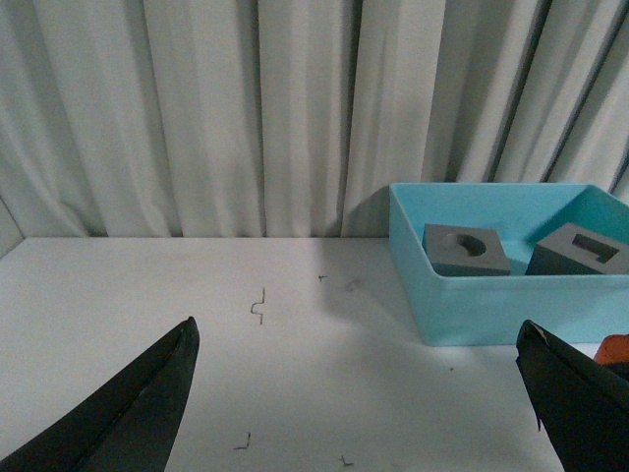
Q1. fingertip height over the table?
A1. ~0.261 m

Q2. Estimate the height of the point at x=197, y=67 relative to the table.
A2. ~0.257 m

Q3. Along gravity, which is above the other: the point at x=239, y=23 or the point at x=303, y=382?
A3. the point at x=239, y=23

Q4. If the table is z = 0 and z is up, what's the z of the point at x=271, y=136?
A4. ~0.171 m

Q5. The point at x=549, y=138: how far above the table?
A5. ~0.167 m

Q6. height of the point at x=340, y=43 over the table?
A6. ~0.284 m

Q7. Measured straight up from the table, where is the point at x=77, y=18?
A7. ~0.309 m

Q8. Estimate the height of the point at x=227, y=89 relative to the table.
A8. ~0.230 m

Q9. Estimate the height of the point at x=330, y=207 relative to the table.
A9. ~0.055 m

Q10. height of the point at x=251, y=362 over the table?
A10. ~0.000 m

